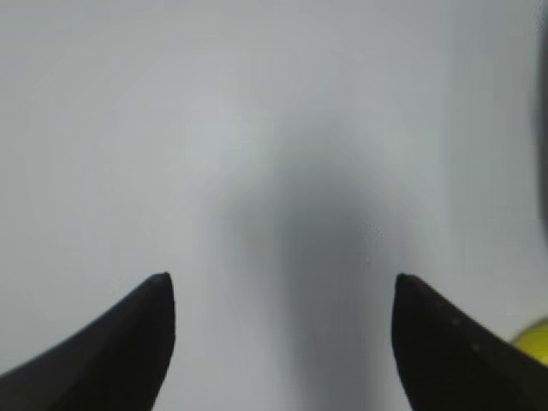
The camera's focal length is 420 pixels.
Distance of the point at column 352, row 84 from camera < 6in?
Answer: no
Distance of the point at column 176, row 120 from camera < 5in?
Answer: no
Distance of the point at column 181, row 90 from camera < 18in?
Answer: yes
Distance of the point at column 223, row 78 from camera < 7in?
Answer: no
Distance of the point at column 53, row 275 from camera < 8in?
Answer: no
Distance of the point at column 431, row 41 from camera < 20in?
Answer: yes
